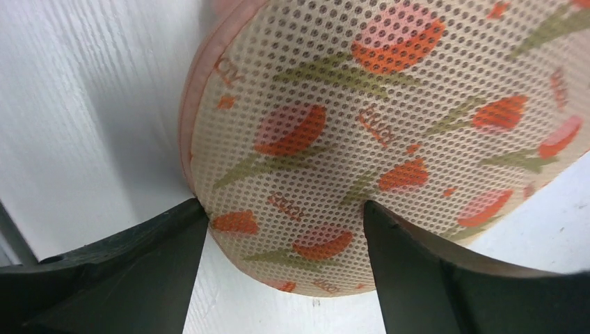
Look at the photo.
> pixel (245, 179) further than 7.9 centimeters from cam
Yes
